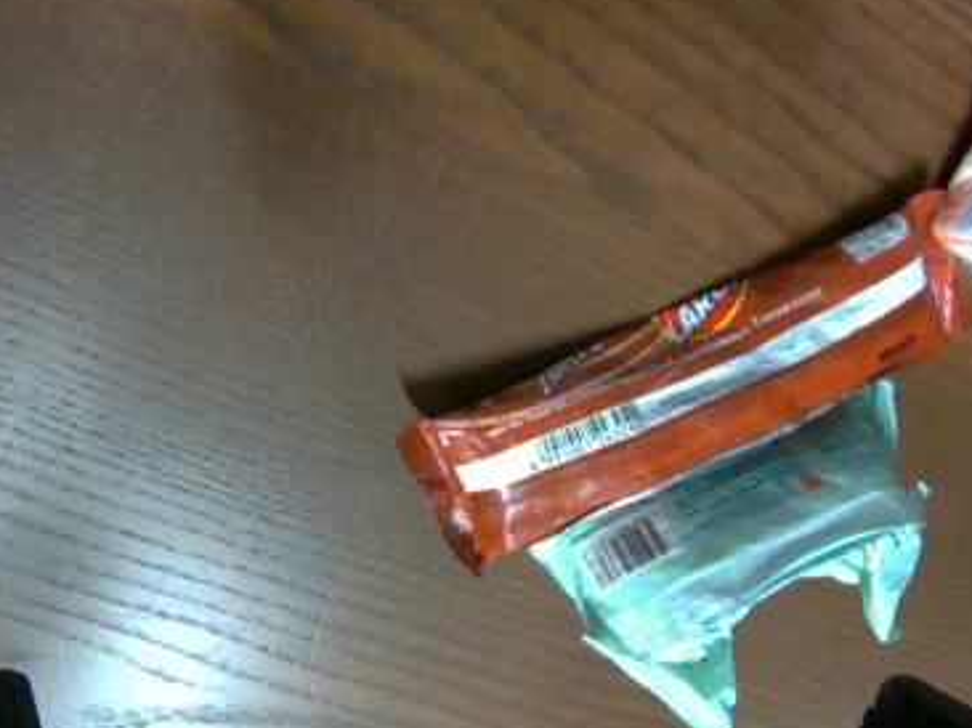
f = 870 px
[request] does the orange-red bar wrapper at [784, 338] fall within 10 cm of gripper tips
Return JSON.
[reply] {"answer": false}
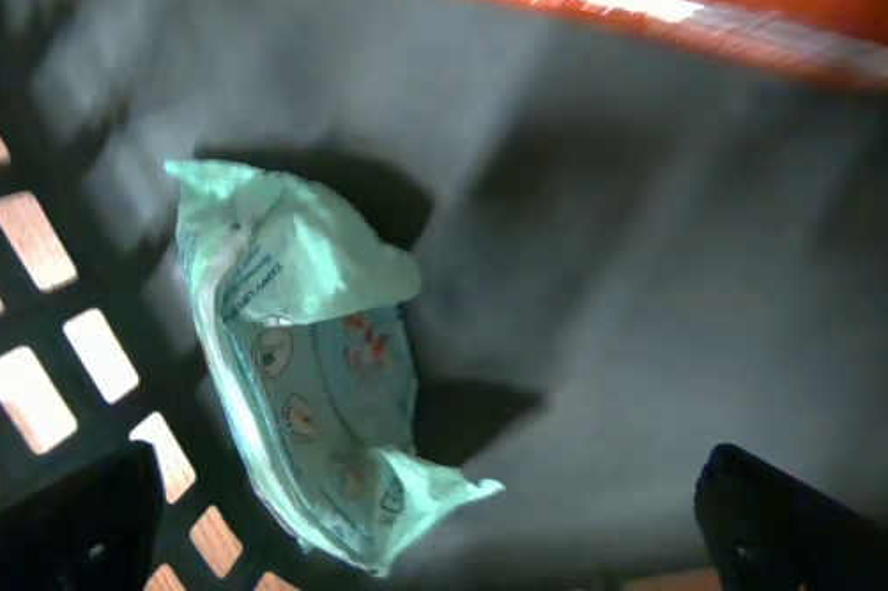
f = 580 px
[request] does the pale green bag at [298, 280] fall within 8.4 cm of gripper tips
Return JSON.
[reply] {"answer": true}
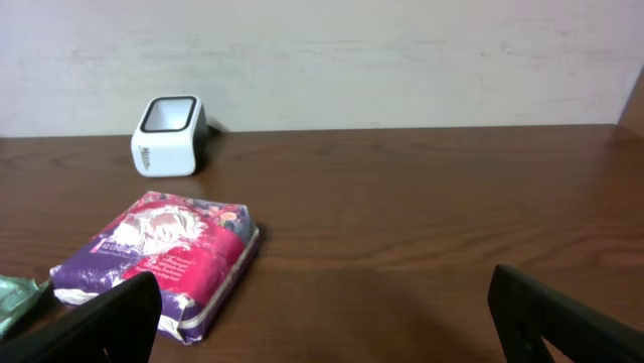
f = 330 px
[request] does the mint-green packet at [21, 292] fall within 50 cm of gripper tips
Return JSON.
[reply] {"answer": true}
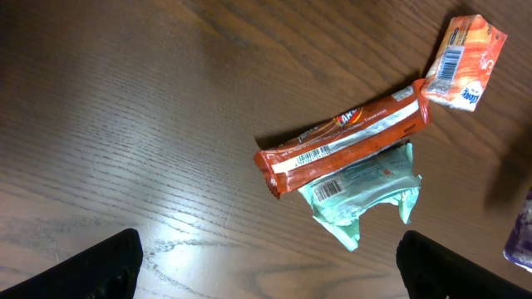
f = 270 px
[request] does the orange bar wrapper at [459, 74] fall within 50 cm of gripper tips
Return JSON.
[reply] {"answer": true}
